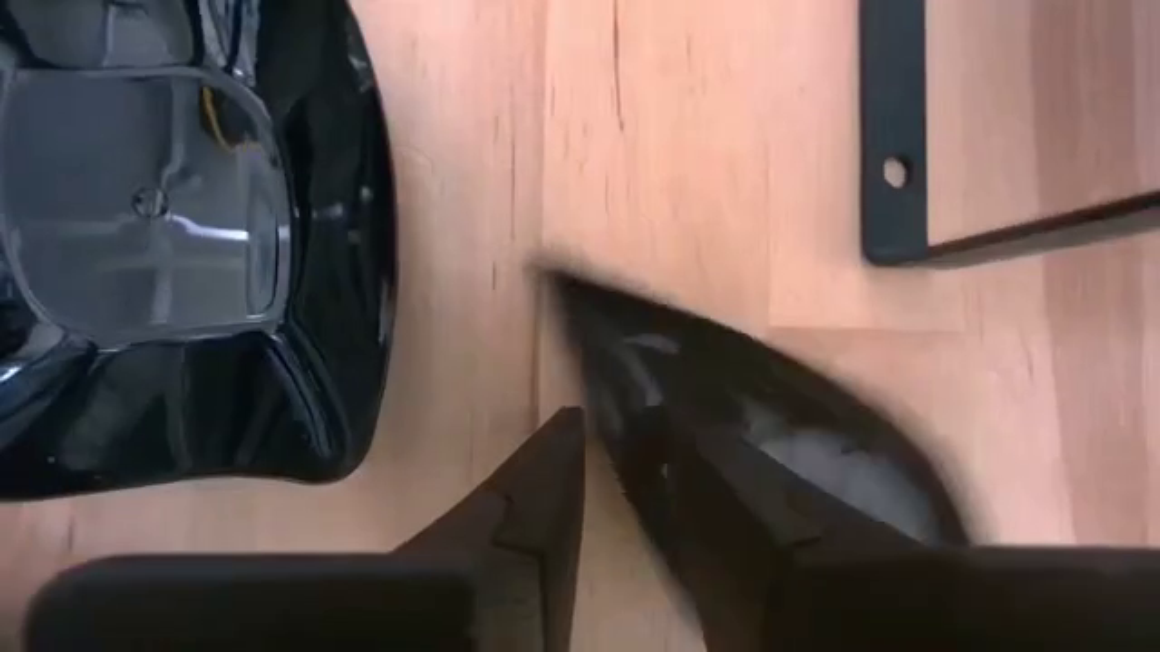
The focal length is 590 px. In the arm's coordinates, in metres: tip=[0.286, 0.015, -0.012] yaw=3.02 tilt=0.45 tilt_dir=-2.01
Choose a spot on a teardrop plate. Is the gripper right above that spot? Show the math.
Teardrop plate: pixel (780, 426)
Spot straight below the gripper: (632, 432)
Offset right in the picture: about 0.026 m
Offset up in the picture: about 0.002 m
Picture right, in the arm's axes = (cos(yaw), sin(yaw)) = (cos(3.02), sin(3.02)) = (-0.993, 0.121)
Picture up, in the arm's axes = (-sin(yaw), cos(yaw)) = (-0.121, -0.993)
Move = offset right * picture right + offset up * picture up = 0.026 * (-0.993, 0.121) + 0.002 * (-0.121, -0.993) = (-0.026, 0.001) m
Target = tip + move = (0.286, 0.015) + (-0.026, 0.001) = (0.260, 0.016) m
Length of the move = sqrt((-0.026)^2 + 0.001^2) = 0.026 m
Lined up (within 0.02 m)? 0.026 >= 0.02, so no
